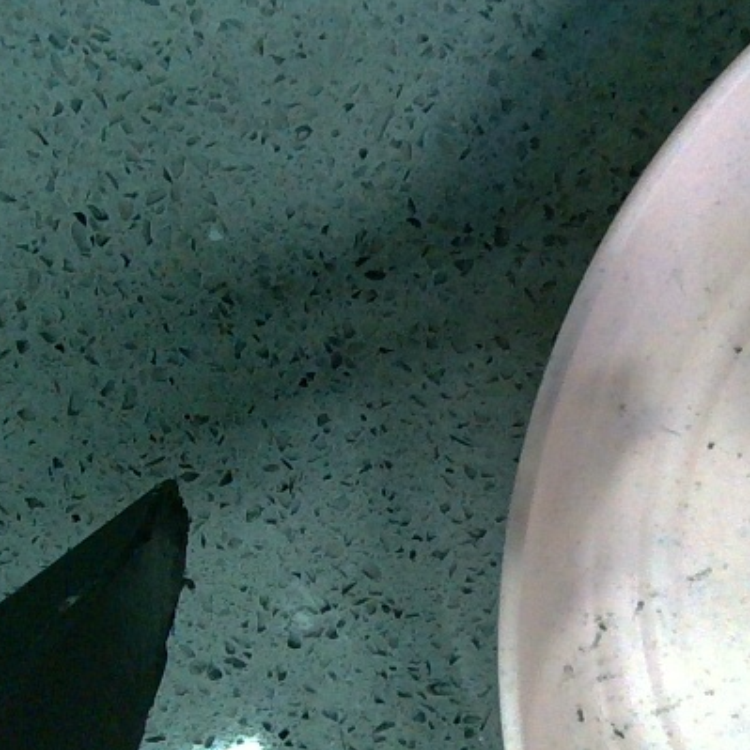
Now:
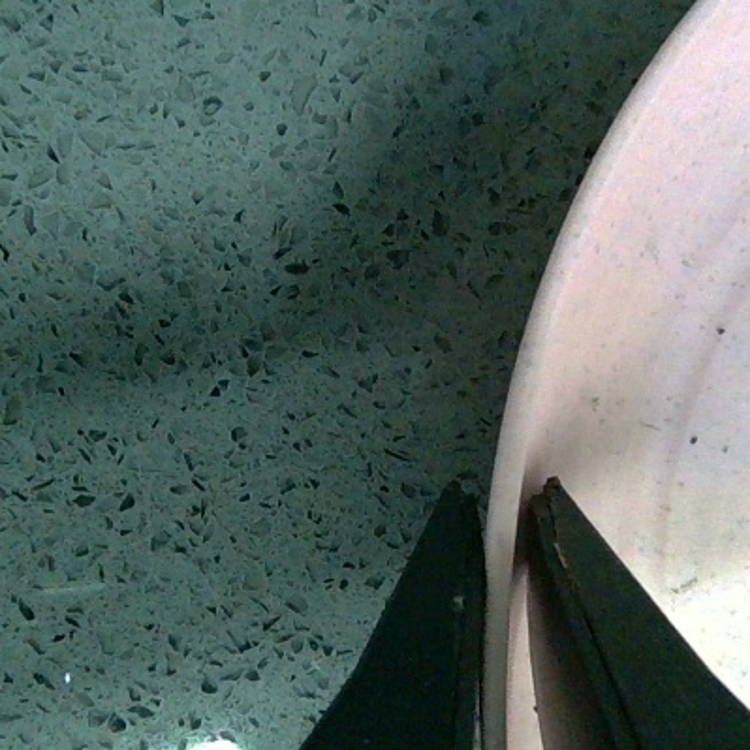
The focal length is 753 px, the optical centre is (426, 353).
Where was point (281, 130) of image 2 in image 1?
[362, 154]
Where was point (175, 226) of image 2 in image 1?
[271, 237]
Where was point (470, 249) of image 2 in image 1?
[527, 258]
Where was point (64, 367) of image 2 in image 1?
[174, 360]
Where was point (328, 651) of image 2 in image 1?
[398, 614]
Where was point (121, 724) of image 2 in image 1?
[218, 673]
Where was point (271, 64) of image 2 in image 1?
[355, 96]
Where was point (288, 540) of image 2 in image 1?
[365, 514]
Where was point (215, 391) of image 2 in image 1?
[303, 382]
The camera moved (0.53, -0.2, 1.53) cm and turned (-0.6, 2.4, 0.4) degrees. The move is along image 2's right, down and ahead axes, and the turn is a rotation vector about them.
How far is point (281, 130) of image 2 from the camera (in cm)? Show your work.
Match in image 1: (362, 154)
Lens distortion: small
Corrected for the turn = (362, 154) rotated by (0.6, -2.4, -0.4) degrees = (328, 145)
Shift in x = 328 - 281 = 47 px
Pixels from centre = 328 - 426 = -98 px
Depth = (focal length * move right - pixels from centre * move ahead) / shift = (753 * 0.53 - (-98) * 1.53) / 47 = (399.09 - (-149.94)) / 47 = 549.03 / 47 = 11.7 cm
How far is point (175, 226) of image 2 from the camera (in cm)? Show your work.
Match in image 1: (271, 237)
Lens distortion: small
Corrected for the turn = (271, 237) rotated by (0.6, -2.4, -0.4) degrees = (237, 229)
Shift in x = 237 - 175 = 62 px
Pixels from centre = 237 - 426 = -189 px
Depth = (focal length * move right - pixels from centre * move ahead) / shift = (753 * 0.53 - (-189) * 1.53) / 62 = (399.09 - (-289.17)) / 62 = 688.26 / 62 = 11.1 cm
